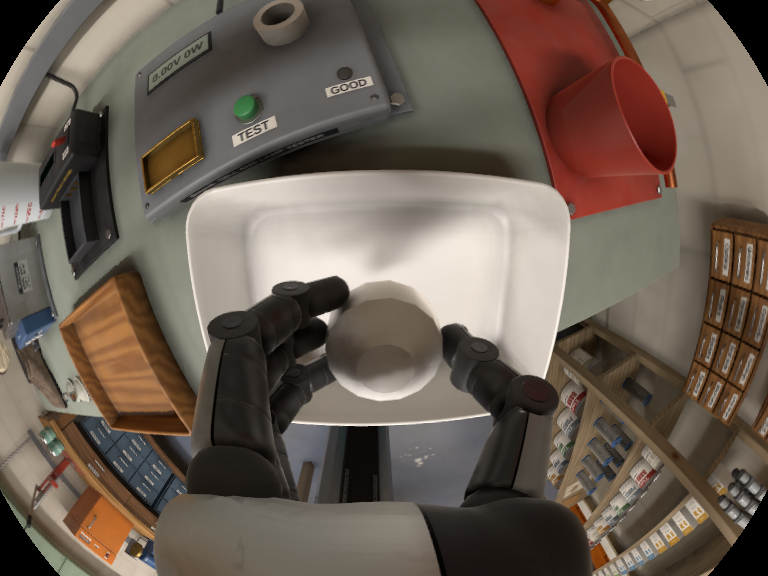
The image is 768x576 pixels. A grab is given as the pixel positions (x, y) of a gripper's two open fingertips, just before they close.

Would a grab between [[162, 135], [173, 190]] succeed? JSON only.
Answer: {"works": true}

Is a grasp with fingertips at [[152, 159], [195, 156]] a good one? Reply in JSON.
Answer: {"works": false, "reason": "too_narrow"}

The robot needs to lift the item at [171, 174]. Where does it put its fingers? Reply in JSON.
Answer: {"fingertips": [[167, 127], [176, 193]]}

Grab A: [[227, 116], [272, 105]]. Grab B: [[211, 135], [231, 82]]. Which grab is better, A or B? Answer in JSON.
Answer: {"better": "A", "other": "misses"}

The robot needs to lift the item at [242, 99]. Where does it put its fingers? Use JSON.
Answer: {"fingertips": [[233, 128], [266, 91]]}

